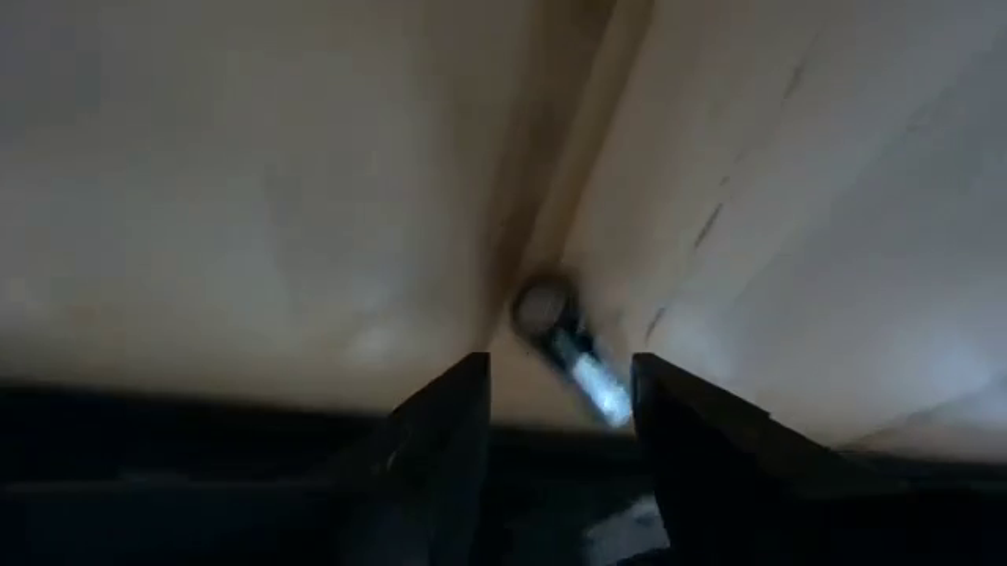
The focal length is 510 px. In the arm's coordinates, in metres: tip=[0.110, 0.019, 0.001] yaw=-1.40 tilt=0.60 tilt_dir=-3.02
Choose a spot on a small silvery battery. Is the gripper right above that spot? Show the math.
Small silvery battery: at (570, 341)
Where the gripper would land: (556, 340)
Error right in the image ≈ 0.003 m
Error up in the image ≈ -0.001 m
Image right, in the arm's axes = (cos(yaw), sin(yaw)) = (cos(-1.40), sin(-1.40)) = (0.170, -0.985)
Image up, in the arm's axes = (-sin(yaw), cos(yaw)) = (0.985, 0.170)
Move = error right × image right + error up × image up = 0.003 × (0.170, -0.985) + (-0.001) × (0.985, 0.170) = (0.000, -0.003) m
New position = tip + move = (0.110, 0.019) + (0.000, -0.003) = (0.110, 0.016) m
Length of the move = √(0.000² + (-0.003)²) = 0.003 m
Lined up (within 0.02 m)? 0.003 < 0.02, so yes
